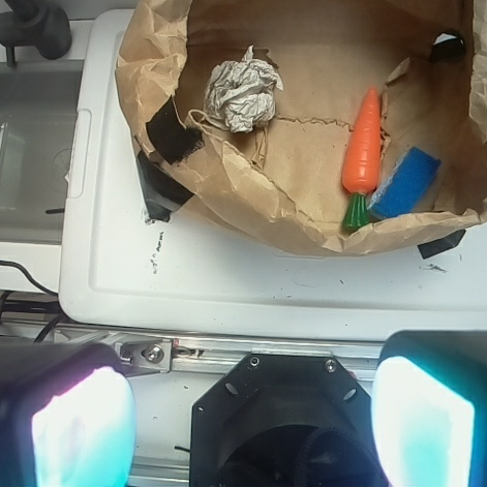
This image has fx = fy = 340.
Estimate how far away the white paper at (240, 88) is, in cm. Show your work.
True size: about 5.5 cm
Edges: (208, 79), (273, 98)
Size in the image = sqrt((273 - 208)^2 + (98 - 79)^2) = 68 px
Distance from the camera = focal length * true size / size in the image = 340 * 5.5 / 68 = 27.5 cm
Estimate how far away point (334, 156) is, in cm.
30.4
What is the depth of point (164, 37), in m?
0.20
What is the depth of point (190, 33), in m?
0.29
